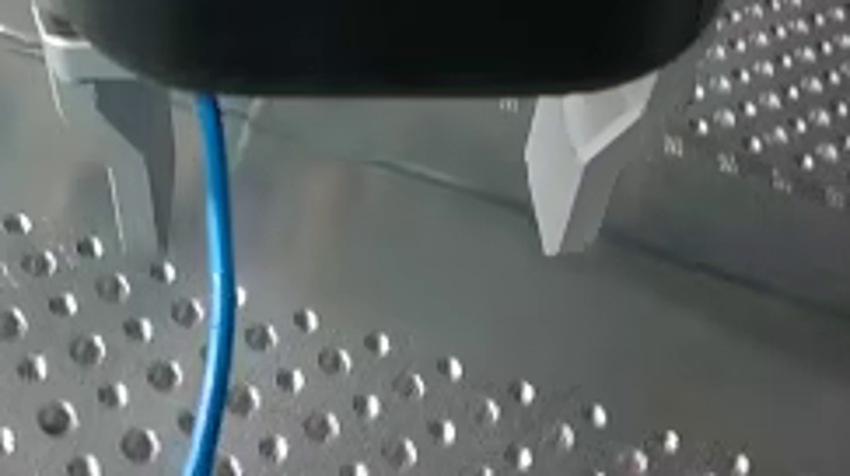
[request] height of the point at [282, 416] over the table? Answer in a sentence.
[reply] Relative to the table, the height of the point at [282, 416] is 0.0 cm.
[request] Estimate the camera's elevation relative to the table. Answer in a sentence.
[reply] The camera is 22.1 cm above the table.
